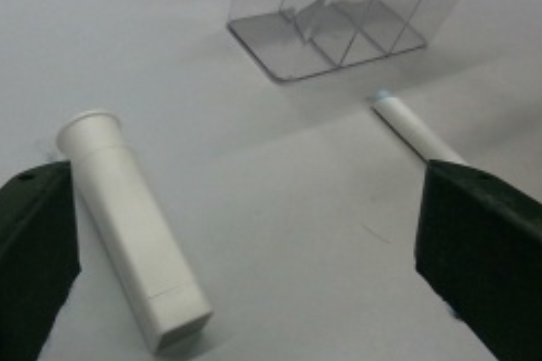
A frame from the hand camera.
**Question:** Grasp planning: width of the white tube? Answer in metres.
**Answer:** 0.022

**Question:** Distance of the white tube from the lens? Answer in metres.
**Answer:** 0.163

